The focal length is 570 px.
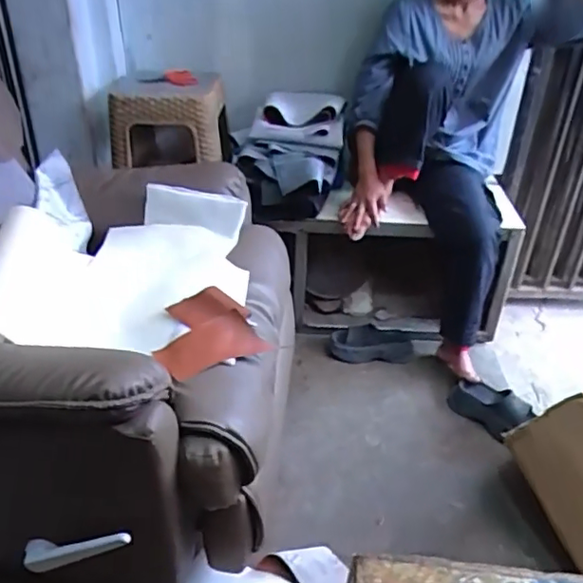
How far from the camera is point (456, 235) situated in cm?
151.1

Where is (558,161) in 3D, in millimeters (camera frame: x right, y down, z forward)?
(974, -472, 2096)

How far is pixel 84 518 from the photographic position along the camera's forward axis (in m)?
0.915

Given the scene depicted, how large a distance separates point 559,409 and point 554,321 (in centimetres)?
112.2

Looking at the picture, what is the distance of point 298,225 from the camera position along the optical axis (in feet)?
4.994

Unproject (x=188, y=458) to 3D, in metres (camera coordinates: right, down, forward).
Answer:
(-0.151, 0.245, 0.844)

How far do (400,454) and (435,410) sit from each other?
17.7 centimetres

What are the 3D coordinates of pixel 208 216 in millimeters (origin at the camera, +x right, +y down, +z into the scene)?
(-178, -159, 1229)

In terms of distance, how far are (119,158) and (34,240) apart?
1.611ft

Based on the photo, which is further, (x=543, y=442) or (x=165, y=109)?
(x=165, y=109)

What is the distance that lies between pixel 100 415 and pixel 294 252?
0.944 m

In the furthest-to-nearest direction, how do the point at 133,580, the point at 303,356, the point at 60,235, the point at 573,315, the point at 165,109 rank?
the point at 573,315 > the point at 303,356 > the point at 165,109 > the point at 60,235 > the point at 133,580

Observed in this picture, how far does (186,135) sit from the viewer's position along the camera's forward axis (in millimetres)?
1510

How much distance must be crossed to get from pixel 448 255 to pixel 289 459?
696mm

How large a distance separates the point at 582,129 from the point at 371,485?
155.7 cm

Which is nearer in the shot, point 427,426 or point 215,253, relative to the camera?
point 215,253

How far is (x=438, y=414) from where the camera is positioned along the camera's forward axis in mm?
1494

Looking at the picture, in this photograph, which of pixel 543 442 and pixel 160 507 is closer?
pixel 160 507

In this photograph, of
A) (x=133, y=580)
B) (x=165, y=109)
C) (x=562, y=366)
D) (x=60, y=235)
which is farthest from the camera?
(x=562, y=366)

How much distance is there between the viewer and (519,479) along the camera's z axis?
50.69 inches

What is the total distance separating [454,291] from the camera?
170.9cm

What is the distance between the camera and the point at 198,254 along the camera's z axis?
3.931 feet

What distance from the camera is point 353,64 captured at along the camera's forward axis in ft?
7.319
